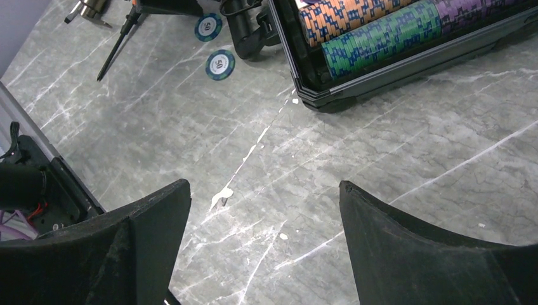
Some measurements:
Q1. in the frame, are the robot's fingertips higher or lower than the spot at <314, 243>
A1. The robot's fingertips are higher in the frame.

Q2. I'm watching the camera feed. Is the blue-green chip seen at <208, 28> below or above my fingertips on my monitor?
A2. The blue-green chip seen at <208, 28> appears above the fingertips in the 2D image.

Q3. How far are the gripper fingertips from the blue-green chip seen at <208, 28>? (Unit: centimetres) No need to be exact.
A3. The gap is 29 centimeters.

